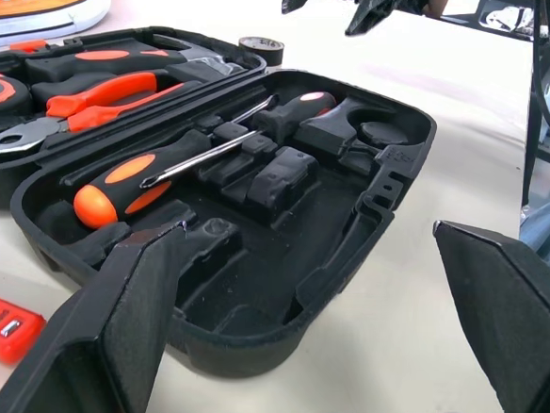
**Is the spot at pixel (177, 358) out past 19 centimetres from the camera? True or false?**
false

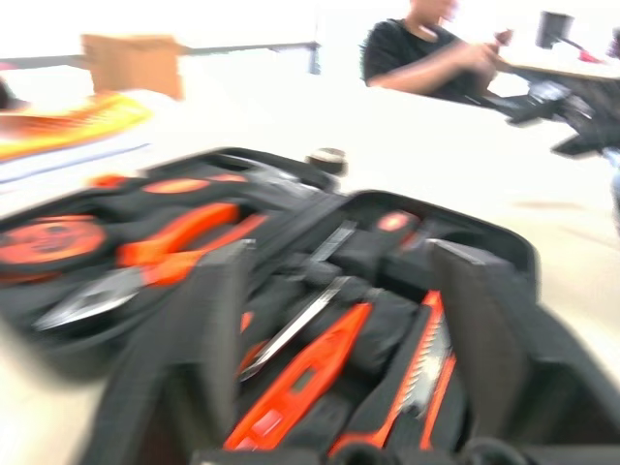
**Is the spot at pixel (376, 356) out past 20 centimetres from the camera? True or false?**
false

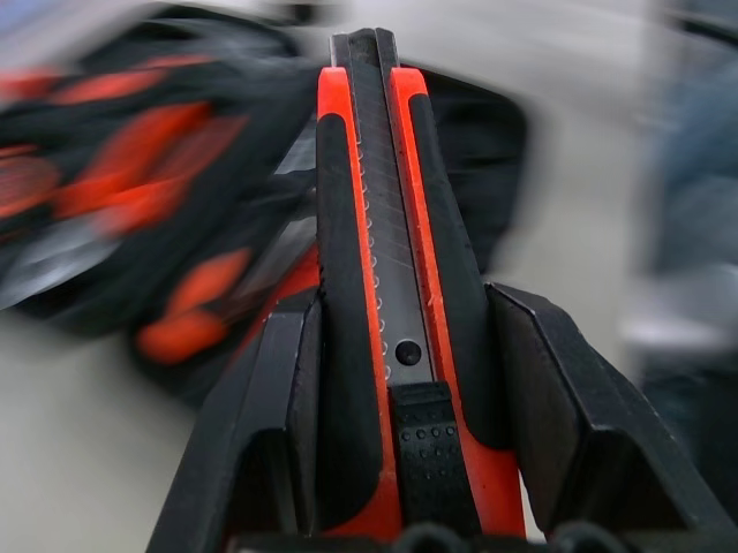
**Is the spot at pixel (397, 240) out past 20 centimetres from the camera? True or false?**
false

